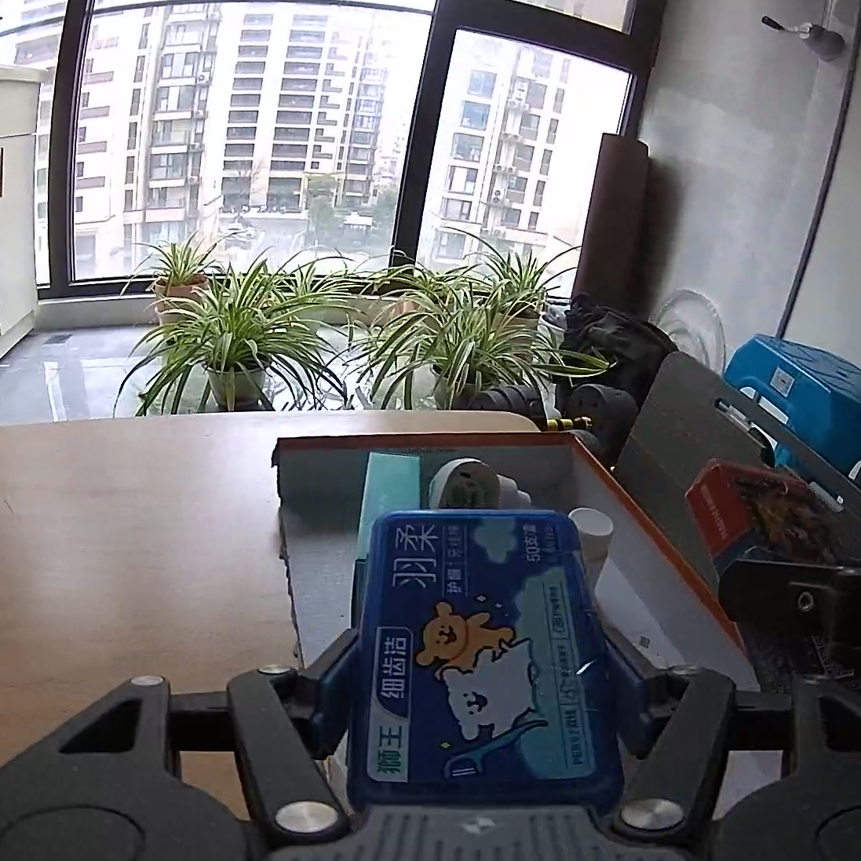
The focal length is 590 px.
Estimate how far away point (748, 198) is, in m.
1.239
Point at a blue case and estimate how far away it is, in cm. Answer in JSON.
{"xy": [483, 700], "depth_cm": 12.1}
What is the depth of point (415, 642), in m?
0.131
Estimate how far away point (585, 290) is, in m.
1.686
